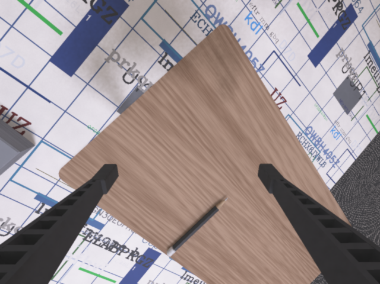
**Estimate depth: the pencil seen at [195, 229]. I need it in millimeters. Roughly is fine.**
229 mm

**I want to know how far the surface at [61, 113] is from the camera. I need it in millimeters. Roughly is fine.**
170 mm

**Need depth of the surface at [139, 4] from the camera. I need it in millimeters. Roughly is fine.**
167 mm

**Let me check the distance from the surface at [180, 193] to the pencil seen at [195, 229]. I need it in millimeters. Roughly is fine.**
52 mm

